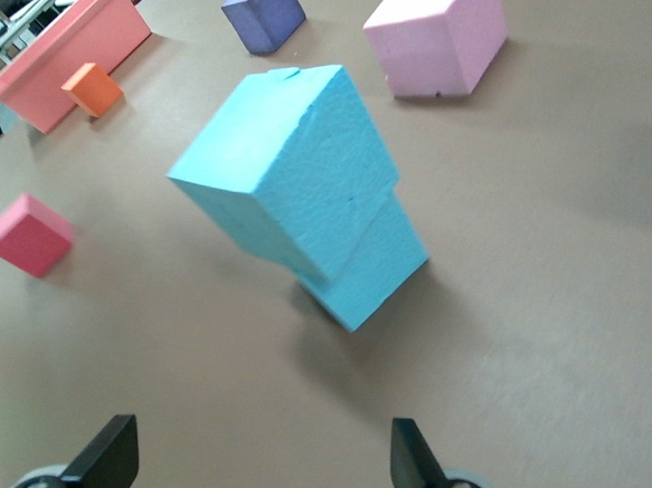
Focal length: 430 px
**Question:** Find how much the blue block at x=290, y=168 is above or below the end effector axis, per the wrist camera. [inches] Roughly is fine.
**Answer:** 4 up

